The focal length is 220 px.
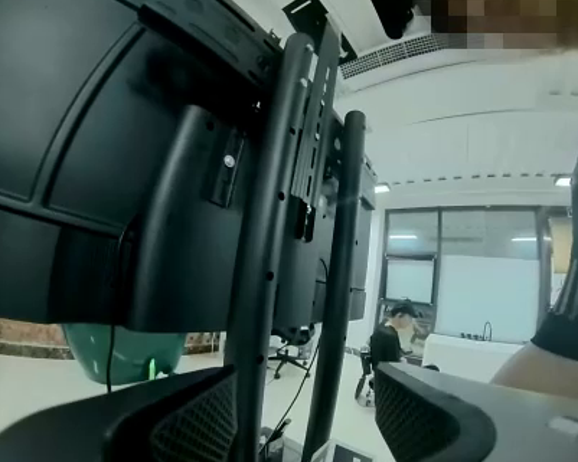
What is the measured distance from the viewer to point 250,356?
0.205 meters

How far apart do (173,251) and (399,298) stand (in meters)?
3.833

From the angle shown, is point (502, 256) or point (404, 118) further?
point (502, 256)

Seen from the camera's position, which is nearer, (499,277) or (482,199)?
(499,277)

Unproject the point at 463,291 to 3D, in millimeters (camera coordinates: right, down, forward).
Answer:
(2752, 887, 2727)

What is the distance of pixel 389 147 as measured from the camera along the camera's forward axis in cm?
264.3

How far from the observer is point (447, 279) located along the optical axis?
2930 mm

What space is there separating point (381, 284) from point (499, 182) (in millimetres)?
2554

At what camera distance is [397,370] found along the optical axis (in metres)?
0.068

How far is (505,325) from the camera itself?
215.8 cm

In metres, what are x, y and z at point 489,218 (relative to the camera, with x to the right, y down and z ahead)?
(3.254, -0.326, 2.765)

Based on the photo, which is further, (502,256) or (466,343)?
(502,256)

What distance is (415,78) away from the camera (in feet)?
4.290

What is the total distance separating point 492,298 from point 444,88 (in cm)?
307.7

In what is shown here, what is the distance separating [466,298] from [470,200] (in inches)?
63.49

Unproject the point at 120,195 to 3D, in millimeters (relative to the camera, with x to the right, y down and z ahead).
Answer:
(-205, -49, 235)

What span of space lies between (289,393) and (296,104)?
2513 millimetres

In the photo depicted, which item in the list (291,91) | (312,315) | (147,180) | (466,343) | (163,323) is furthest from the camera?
(466,343)

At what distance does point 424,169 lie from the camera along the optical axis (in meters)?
2.896

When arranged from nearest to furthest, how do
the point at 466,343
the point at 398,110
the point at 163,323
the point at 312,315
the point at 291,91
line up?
the point at 163,323, the point at 291,91, the point at 312,315, the point at 398,110, the point at 466,343

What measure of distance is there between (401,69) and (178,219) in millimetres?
1806

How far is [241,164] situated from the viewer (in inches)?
13.13

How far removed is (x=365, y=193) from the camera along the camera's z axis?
59.1cm
